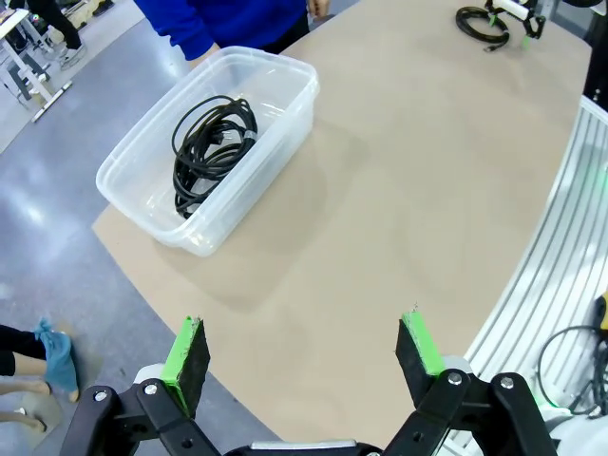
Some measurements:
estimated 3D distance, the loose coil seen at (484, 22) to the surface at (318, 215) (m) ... 0.694
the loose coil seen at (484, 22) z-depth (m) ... 0.673
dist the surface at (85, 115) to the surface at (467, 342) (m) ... 2.728
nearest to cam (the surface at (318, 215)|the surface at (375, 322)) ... surface at (375, 322)
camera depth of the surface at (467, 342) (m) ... 0.396
